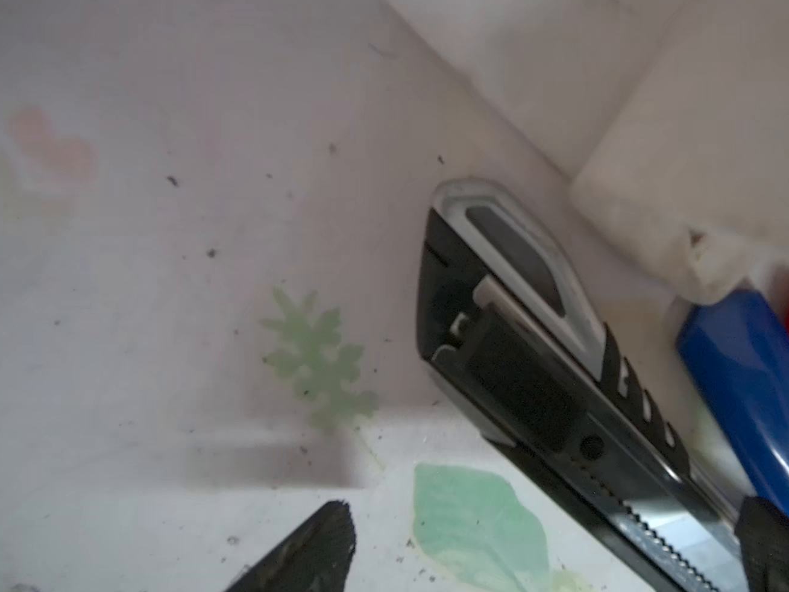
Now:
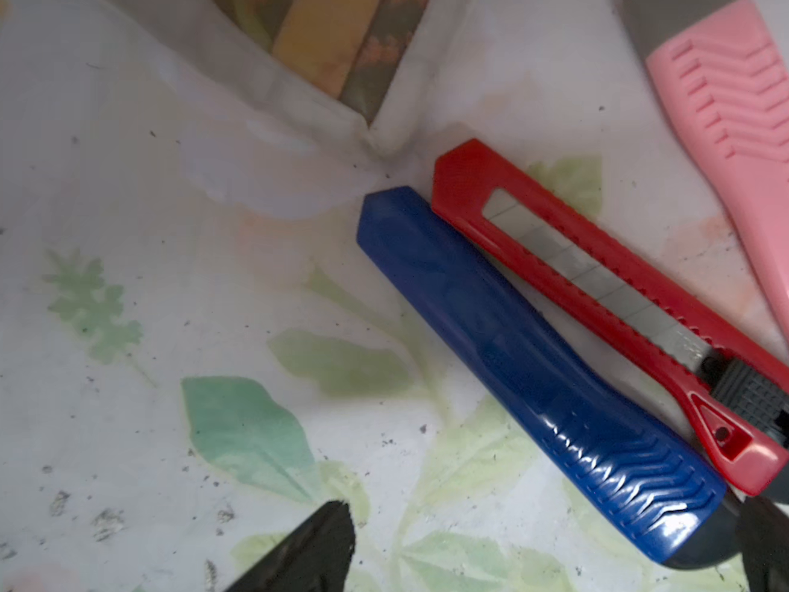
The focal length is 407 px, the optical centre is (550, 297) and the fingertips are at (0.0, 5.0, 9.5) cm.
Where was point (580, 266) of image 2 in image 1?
out of view
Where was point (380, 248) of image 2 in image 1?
[708, 360]
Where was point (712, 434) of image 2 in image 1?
out of view
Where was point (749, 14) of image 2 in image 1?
out of view
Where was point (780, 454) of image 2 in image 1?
out of view
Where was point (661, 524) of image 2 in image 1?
out of view
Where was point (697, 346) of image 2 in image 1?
out of view
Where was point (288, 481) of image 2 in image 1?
[514, 585]
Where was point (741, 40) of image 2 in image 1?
out of view
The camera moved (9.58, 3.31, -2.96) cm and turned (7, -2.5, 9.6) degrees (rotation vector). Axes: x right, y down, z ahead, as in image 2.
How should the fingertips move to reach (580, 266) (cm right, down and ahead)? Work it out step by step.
Match in image 1: out of view, so can't triangulate
Estimated depth ≈ 12.5 cm
Right of the camera = (x - centre x) * depth / focal length = (580 - 550) * 12.5 / 407 = 0.9 cm
Down from the camera = (y - centre y) * depth / focal length = (266 - 297) * 12.5 / 407 = -1.0 cm
From the fingertips = (right, down, depth) - fingertips = (0.9, -1.0, 12.5) - (0.0, 5.0, 9.5) = (0.9, -6.0, 3.0) cm
Between the fingers? no
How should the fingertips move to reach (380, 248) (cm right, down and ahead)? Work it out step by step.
Match in image 1: (708, 360)
Lens distortion: small
Corrected for the turn = (708, 360) rotated by (-7, 2.5, -9.6) degrees = (746, 383)
Disparity in x = 746 - 380 = 366 px
Pixels from centre = 746 - 550 = 196 px
Depth = (focal length * move right - pixels from centre * move ahead) / disparity = (407 * 9.58 - 196 * (-2.96)) / 366 = (3899.06 - (-580.16)) / 366 = 4479.22 / 366 = 12.2 cm
Right of the camera = (x - centre x) * depth / focal length = (380 - 550) * 12.2 / 407 = -5.1 cm
Down from the camera = (y - centre y) * depth / focal length = (248 - 297) * 12.2 / 407 = -1.5 cm
From the fingertips = (right, down, depth) - fingertips = (-5.1, -1.5, 12.2) - (0.0, 5.0, 9.5) = (-5.1, -6.5, 2.7) cm
Between the fingers? no
